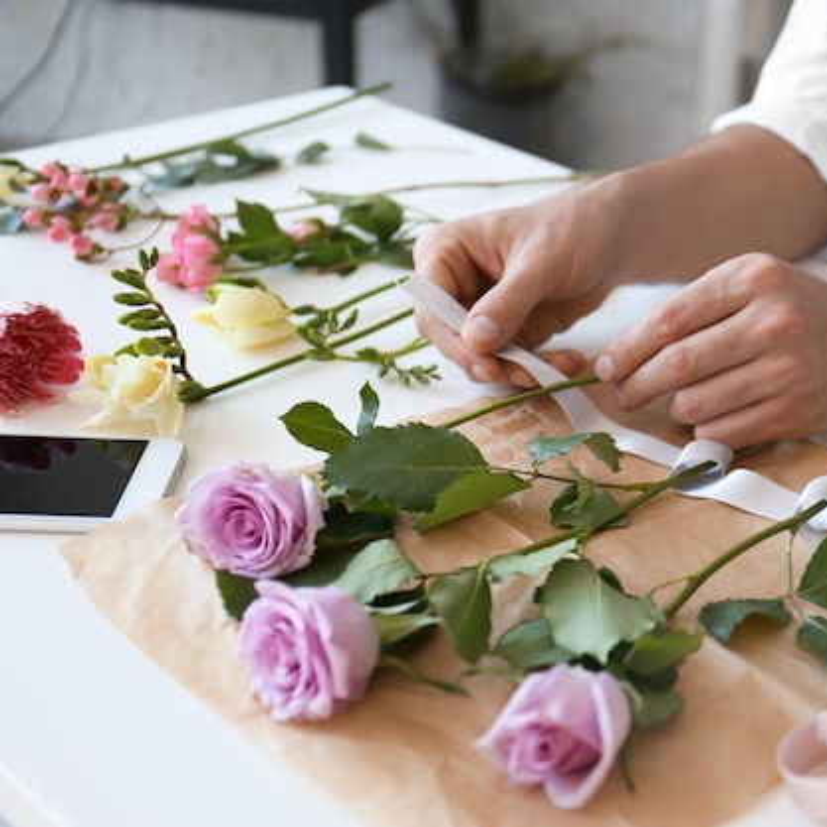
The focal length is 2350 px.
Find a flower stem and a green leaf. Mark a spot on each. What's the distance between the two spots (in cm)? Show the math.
Flower stem: pixel (816, 508), depth ≈ 127.7 cm
Green leaf: pixel (403, 465), depth ≈ 125.2 cm
Offset across the image ≈ 22.3 cm
Depth offset = 127.7 − 125.2 = 2.5 cm
Straight-line distance = √(offset across the image² + depth offset²) = √(22.3² + 2.5²) = 22.4 cm
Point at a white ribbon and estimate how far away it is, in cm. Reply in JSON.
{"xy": [742, 482], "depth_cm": 132.4}
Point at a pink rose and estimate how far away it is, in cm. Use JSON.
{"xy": [560, 732], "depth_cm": 107.5}
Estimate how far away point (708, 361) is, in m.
1.407
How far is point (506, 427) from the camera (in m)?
1.409
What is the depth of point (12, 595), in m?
1.228
